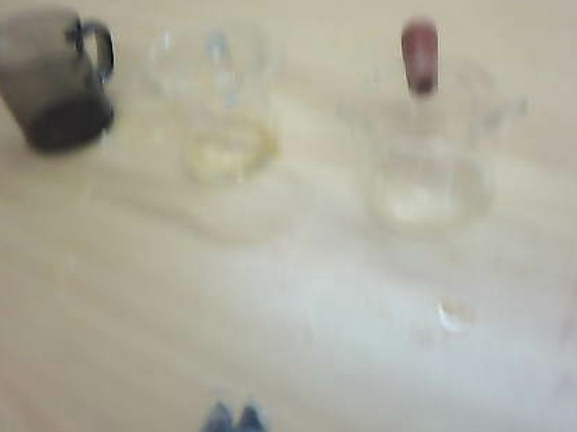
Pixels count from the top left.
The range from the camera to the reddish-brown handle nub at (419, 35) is 12.5 in.
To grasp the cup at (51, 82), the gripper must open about 2.9 in.
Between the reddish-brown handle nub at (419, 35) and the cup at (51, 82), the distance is 7.4 in.
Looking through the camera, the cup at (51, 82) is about 12.8 in away.
